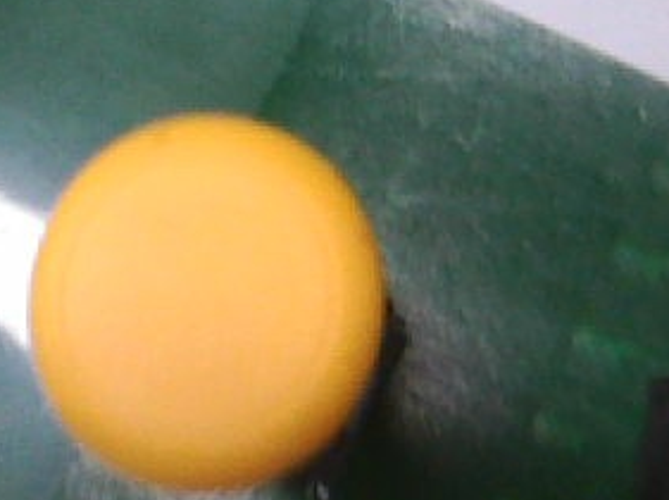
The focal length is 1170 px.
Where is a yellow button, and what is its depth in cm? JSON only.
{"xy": [208, 289], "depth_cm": 12.0}
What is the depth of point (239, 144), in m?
0.126
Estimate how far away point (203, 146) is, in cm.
12.6
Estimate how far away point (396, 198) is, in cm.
19.4
